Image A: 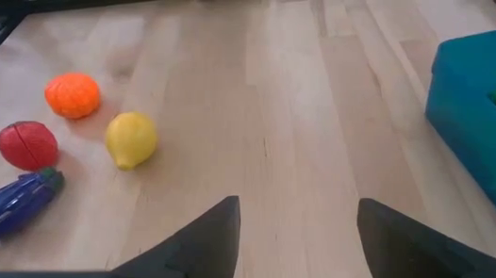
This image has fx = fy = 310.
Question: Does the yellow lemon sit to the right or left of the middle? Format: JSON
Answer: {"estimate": "left"}

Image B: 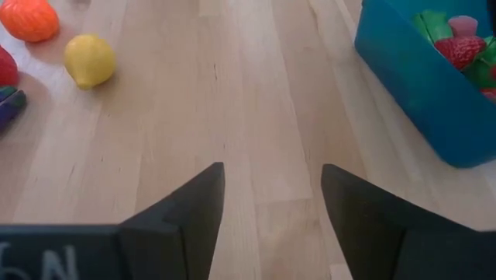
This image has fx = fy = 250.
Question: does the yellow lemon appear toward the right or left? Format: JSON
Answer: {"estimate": "left"}

